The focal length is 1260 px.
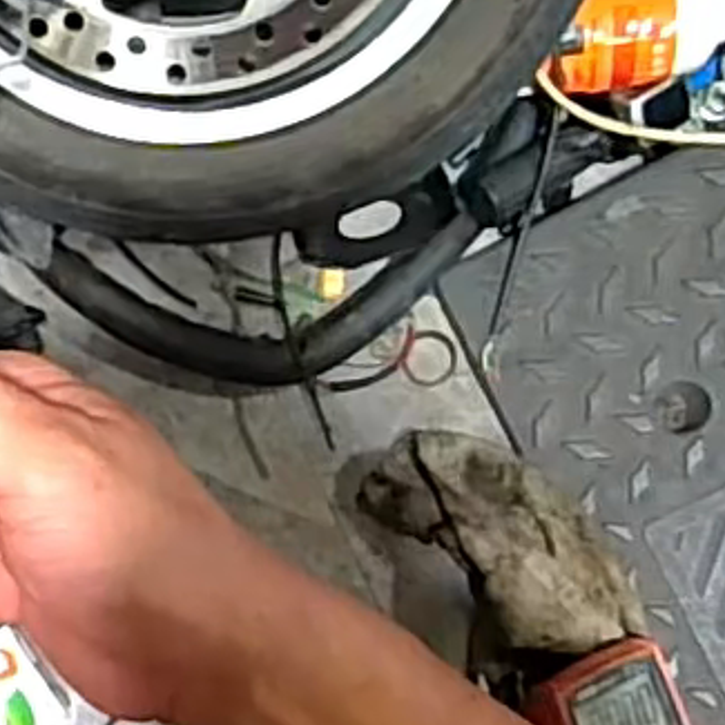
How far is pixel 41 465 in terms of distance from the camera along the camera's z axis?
295 millimetres

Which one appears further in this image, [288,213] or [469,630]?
[469,630]

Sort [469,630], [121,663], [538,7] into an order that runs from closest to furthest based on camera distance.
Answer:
1. [121,663]
2. [538,7]
3. [469,630]

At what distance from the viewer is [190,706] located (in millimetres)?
335

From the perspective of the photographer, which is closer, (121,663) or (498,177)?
(121,663)

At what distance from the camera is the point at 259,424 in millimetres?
819

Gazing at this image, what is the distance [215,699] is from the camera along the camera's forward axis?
33.0 centimetres

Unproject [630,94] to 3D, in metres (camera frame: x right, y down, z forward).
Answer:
(0.168, -0.166, 0.834)

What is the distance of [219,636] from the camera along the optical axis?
0.316 meters

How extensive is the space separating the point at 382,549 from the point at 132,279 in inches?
9.43

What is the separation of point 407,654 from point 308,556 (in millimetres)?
475

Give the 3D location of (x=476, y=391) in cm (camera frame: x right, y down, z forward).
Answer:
(7.4, 2.1, 84.1)

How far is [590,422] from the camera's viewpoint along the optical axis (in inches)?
32.41

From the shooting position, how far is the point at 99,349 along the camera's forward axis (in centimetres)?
81.7

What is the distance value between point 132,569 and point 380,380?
1.742 ft

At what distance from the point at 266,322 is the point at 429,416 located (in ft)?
0.407

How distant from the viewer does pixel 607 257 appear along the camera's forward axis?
0.831 m

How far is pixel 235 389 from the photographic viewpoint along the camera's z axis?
2.700ft

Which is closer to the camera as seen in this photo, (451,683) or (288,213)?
(451,683)

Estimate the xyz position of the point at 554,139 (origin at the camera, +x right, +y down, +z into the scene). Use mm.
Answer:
(122, -141, 841)

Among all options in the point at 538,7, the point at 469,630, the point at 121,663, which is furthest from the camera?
the point at 469,630

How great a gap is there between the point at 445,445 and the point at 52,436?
509 millimetres

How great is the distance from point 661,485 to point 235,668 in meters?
0.542
